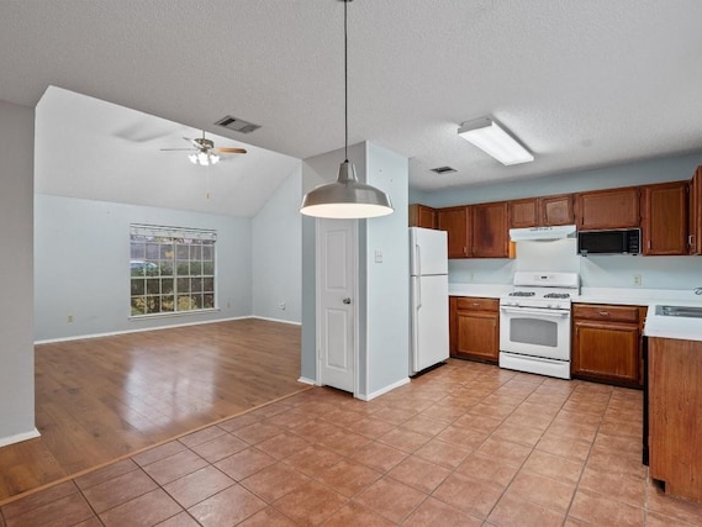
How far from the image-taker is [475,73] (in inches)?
89.2

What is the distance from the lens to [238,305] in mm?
8856

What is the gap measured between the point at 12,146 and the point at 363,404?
3355 mm

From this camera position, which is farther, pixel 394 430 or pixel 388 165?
pixel 388 165

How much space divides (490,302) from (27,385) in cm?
453

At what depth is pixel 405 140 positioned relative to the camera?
11.4 feet

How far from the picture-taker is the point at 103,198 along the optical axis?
22.1 feet

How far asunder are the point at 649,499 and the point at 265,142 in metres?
3.80

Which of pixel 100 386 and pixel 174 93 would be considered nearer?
pixel 174 93

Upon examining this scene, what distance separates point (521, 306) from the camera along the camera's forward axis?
4.31 meters

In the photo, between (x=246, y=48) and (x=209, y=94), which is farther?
(x=209, y=94)

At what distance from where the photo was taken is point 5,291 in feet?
8.86

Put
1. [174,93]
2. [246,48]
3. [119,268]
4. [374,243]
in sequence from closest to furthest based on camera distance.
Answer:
[246,48], [174,93], [374,243], [119,268]

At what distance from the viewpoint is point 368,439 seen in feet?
8.86

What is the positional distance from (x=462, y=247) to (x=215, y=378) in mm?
3594

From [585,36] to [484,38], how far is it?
1.68ft

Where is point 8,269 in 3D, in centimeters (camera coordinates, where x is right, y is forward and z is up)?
(-242, 271, -4)

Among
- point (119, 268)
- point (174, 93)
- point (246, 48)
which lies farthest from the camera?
point (119, 268)

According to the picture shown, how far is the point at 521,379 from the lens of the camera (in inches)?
160

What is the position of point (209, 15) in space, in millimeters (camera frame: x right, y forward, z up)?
(-665, 1773, 1166)

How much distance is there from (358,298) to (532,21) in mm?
2475

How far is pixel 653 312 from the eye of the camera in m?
2.96

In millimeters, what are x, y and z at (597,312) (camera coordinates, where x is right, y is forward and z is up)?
(2651, 3907, -530)
